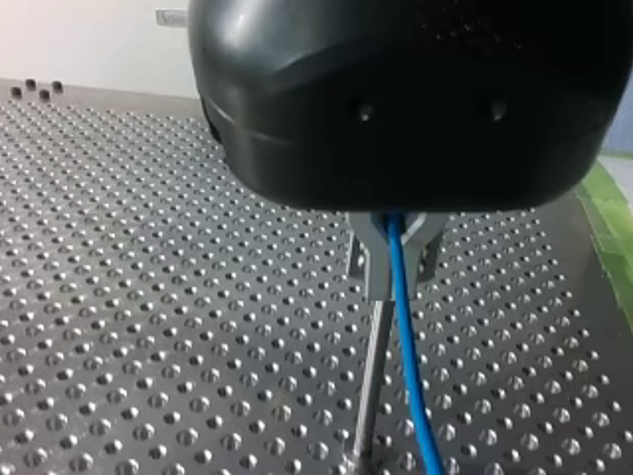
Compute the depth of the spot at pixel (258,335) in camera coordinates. About 33.9 centimetres from the camera.
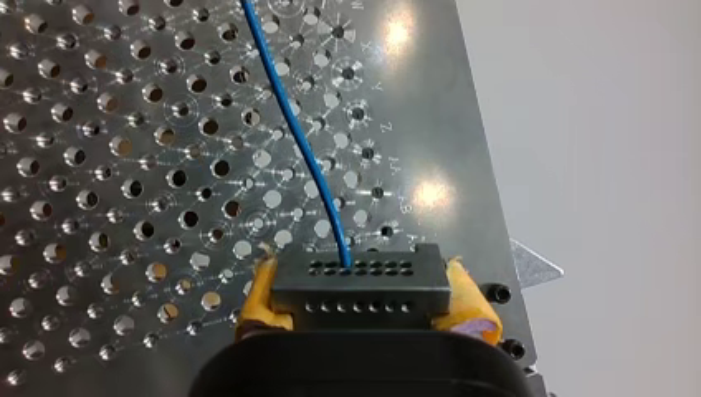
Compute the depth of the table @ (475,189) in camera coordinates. About 25.3 centimetres from the camera.
